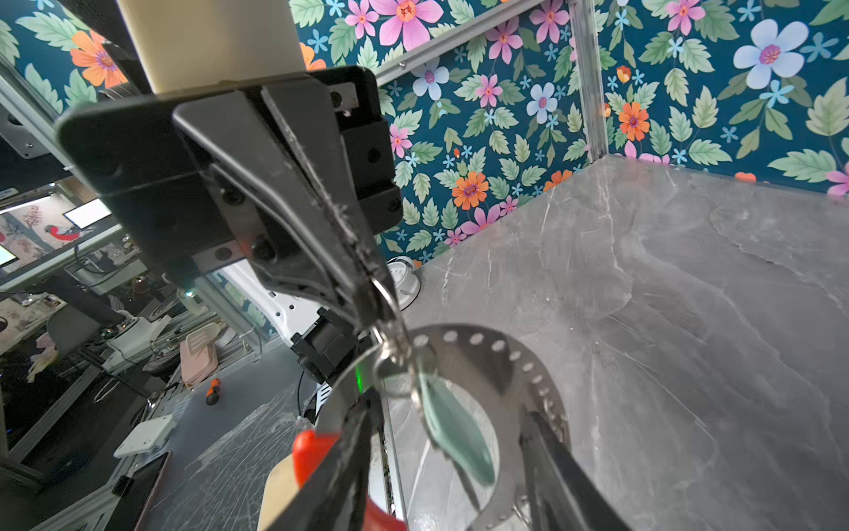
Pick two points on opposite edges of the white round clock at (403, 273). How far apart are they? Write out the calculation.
Physical size ≈ 10.8 cm
Edge pixels: (399, 257), (412, 302)
Apparent size = √((412 - 399)² + (302 - 257)²) = 47 px
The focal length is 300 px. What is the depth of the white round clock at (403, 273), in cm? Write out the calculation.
Depth = focal length × physical size / apparent size = 300 × 10.8 / 47 = 68.9 cm
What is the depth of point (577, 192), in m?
0.711
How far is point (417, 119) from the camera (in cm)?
69.2
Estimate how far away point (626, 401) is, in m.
0.338
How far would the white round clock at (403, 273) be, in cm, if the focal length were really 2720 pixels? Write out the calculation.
Depth = focal length × physical size / apparent size = 2720 × 10.8 / 47 = 625.0 cm
